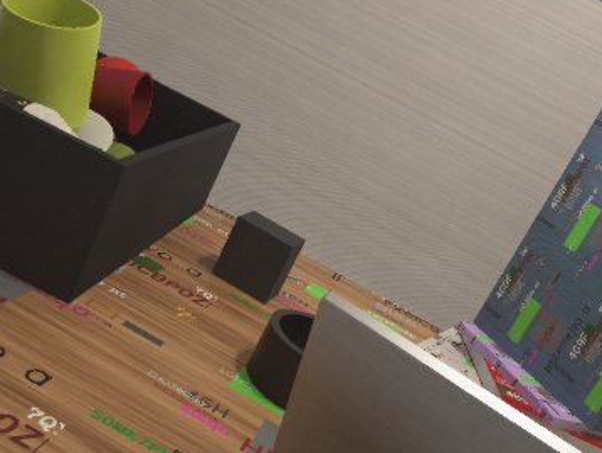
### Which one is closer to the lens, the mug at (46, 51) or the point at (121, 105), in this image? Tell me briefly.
The mug at (46, 51) is in front.

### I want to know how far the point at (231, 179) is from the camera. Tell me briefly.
Somewhere near 1.156 m.

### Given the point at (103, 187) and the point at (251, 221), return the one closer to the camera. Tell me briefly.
Should be the point at (103, 187).

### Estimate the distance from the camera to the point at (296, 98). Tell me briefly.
It's 1.110 m away.

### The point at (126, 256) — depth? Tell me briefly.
Close to 0.670 m.

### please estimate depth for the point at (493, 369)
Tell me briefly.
About 0.752 m.

